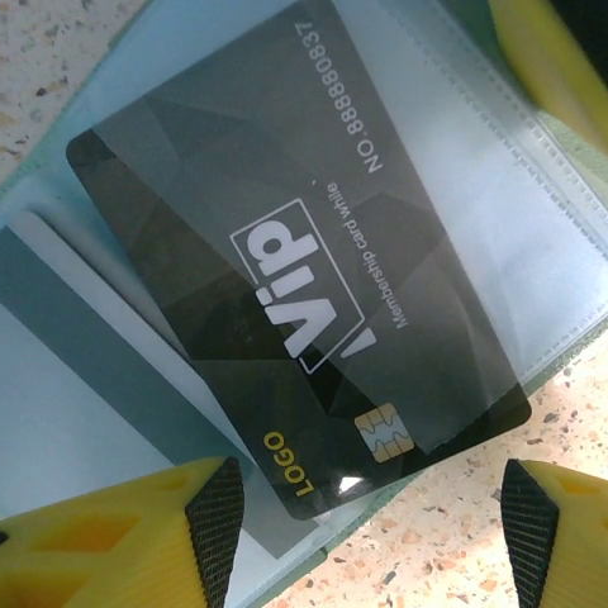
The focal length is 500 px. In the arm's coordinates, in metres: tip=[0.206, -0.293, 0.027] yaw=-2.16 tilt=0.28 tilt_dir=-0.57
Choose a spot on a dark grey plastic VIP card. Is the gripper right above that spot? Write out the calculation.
Dark grey plastic VIP card: at (302, 317)
Going straight down, the gripper lands at: (371, 467)
Gap right in the image: about -0.014 m
Gap up in the image: about 0.032 m
Image right, in the arm's axes = (cos(yaw), sin(yaw)) = (cos(-2.16), sin(-2.16)) = (-0.556, -0.831)
Image up, in the arm's axes = (-sin(yaw), cos(yaw)) = (0.831, -0.556)
Move = gap right * image right + gap up * image up = -0.014 * (-0.556, -0.831) + 0.032 * (0.831, -0.556) = (0.034, -0.006) m
New position = tip + move = (0.206, -0.293) + (0.034, -0.006) = (0.240, -0.299) m
Distance to move = sqrt(0.034^2 + (-0.006)^2) = 0.035 m
Lined up (within 0.02 m)? 0.035 >= 0.02, so no
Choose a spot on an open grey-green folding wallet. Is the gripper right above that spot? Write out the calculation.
Open grey-green folding wallet: at (580, 253)
Going straight down, the gripper lands at: (371, 467)
Gap right in the image: about 0.037 m
Gap up in the image: about 0.043 m
Image right, in the arm's axes = (cos(yaw), sin(yaw)) = (cos(-2.16), sin(-2.16)) = (-0.556, -0.831)
Image up, in the arm's axes = (-sin(yaw), cos(yaw)) = (0.831, -0.556)
Move = gap right * image right + gap up * image up = 0.037 * (-0.556, -0.831) + 0.043 * (0.831, -0.556) = (0.015, -0.055) m
New position = tip + move = (0.206, -0.293) + (0.015, -0.055) = (0.221, -0.348) m
Distance to move = sqrt(0.015^2 + (-0.055)^2) = 0.057 m
Lined up (within 0.02 m)? 0.057 >= 0.02, so no
